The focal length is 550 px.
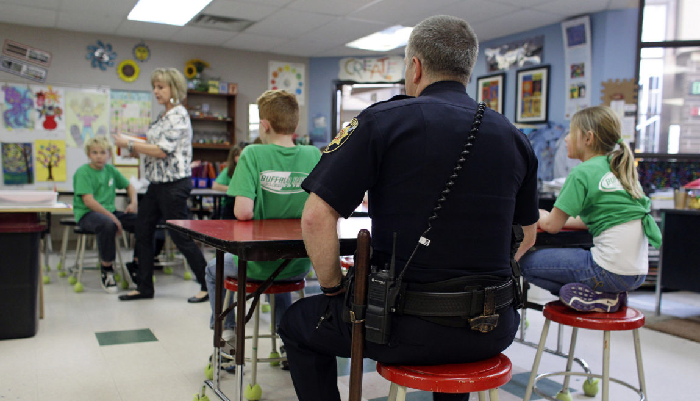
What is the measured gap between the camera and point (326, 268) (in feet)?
4.10

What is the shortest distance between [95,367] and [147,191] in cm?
140

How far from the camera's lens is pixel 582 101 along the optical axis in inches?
207

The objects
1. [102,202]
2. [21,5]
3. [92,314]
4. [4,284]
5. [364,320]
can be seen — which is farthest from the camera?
[21,5]

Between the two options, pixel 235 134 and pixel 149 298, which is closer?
pixel 149 298

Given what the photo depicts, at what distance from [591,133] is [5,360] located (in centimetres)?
269

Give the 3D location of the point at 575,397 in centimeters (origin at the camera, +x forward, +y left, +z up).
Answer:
(227, -93, -81)

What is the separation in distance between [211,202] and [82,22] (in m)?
2.49

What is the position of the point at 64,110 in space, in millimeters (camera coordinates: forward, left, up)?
(6645, 3452, 1083)

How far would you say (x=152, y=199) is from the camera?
3588 mm

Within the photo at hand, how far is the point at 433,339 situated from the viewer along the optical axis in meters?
1.17

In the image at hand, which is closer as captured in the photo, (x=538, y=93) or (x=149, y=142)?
(x=149, y=142)

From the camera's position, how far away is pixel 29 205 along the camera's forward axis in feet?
8.85

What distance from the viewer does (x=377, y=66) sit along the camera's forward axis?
7723 mm

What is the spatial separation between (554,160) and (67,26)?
5.66m

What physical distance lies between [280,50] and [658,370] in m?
6.19

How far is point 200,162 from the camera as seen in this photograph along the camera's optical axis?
657cm

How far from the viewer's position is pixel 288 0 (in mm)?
5191

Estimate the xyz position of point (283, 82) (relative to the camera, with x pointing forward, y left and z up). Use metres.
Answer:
(7.85, 0.94, 1.69)

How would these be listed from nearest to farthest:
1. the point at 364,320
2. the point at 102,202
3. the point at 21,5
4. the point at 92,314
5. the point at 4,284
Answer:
the point at 364,320, the point at 4,284, the point at 92,314, the point at 102,202, the point at 21,5

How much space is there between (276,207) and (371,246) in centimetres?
92

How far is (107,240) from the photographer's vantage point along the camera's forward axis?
156 inches

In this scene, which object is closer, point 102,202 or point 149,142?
point 149,142
